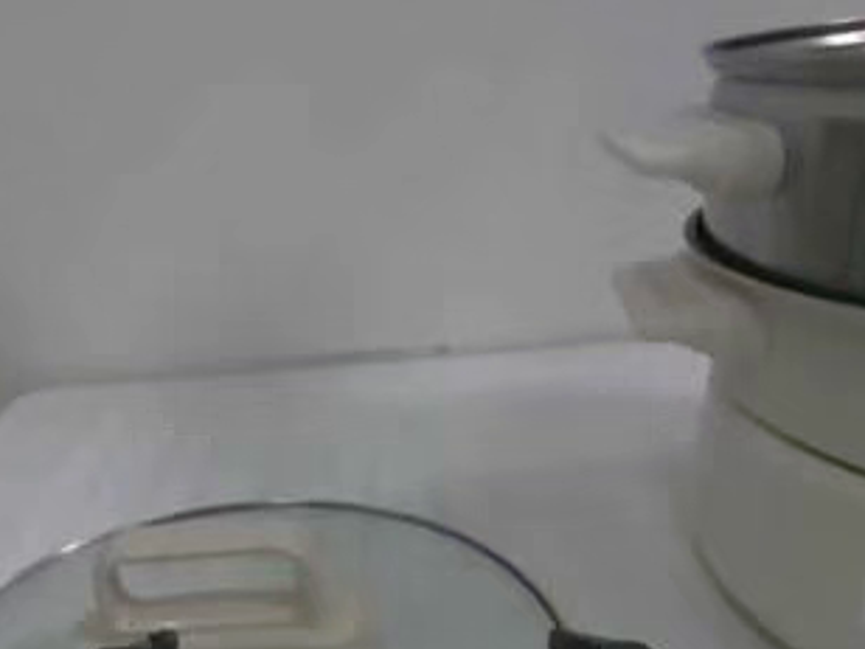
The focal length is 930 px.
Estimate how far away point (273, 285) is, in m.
0.70
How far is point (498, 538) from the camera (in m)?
0.46
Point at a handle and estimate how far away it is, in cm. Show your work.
Location: (711, 150)
Edges: (610, 153), (784, 153)
Apparent size = 784 − 610 = 174 px
Actual size ≈ 5.7 cm
Depth = focal length × actual size ÷ apparent size = 930 × 5.7 ÷ 174 = 30.5 cm
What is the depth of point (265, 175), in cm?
67.4
